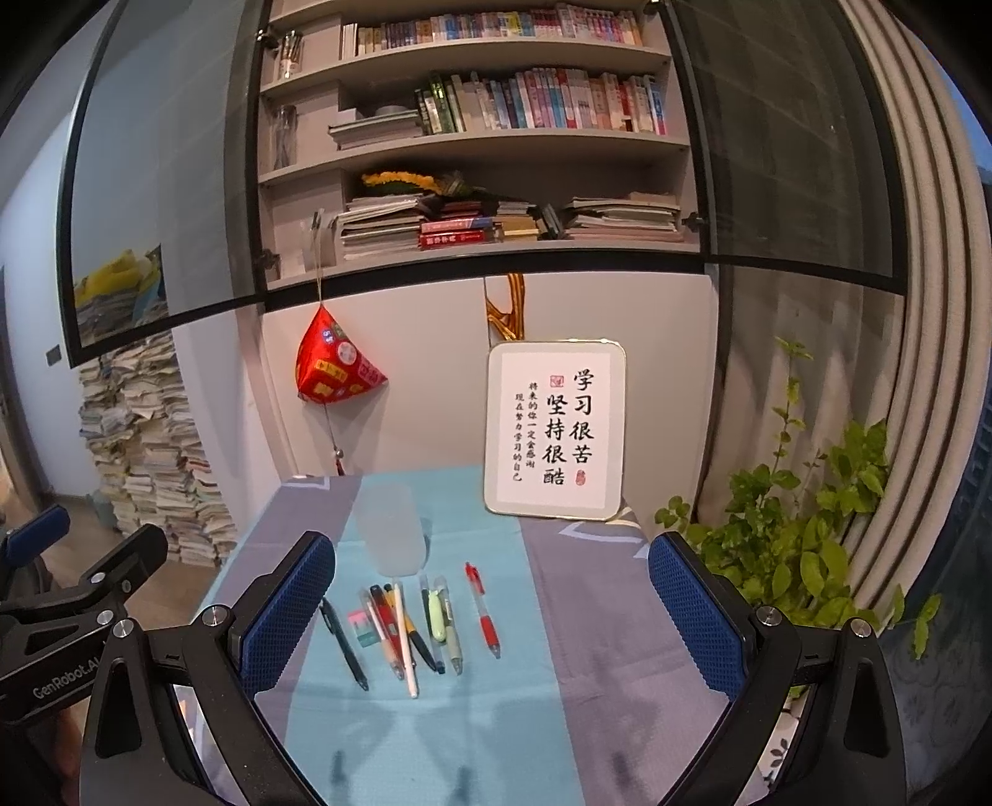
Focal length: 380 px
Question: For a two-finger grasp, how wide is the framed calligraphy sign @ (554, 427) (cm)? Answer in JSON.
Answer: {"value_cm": 19.4}

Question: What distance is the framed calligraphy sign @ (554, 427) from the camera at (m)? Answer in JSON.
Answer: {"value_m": 0.510}

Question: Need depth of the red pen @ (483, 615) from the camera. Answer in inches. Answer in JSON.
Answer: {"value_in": 14.4}

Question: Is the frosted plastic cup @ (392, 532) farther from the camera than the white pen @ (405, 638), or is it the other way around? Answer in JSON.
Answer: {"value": "frosted plastic cup"}

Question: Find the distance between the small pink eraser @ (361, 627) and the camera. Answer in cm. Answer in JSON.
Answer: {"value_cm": 34.3}

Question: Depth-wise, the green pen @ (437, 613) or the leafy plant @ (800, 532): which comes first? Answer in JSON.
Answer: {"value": "green pen"}

